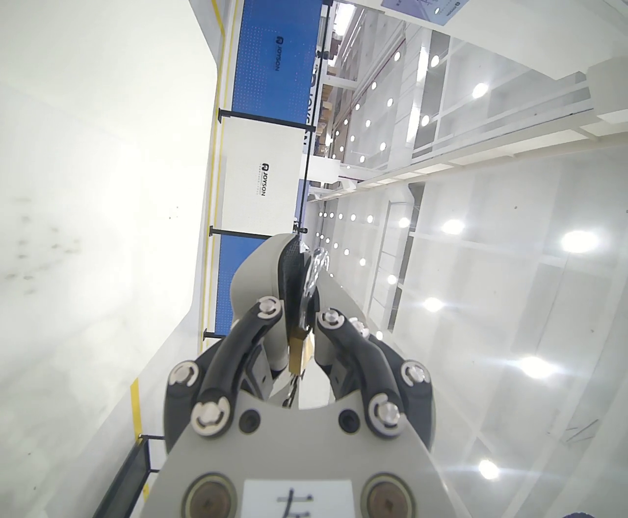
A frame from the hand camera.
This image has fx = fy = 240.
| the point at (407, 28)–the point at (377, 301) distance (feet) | 33 |
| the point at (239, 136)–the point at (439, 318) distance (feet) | 26 |
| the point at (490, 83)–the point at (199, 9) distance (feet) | 23 |
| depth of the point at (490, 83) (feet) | 17 |
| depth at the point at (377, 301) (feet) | 33 |
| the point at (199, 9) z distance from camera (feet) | 6 |
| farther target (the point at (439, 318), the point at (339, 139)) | point at (339, 139) |
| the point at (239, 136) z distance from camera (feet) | 9 |
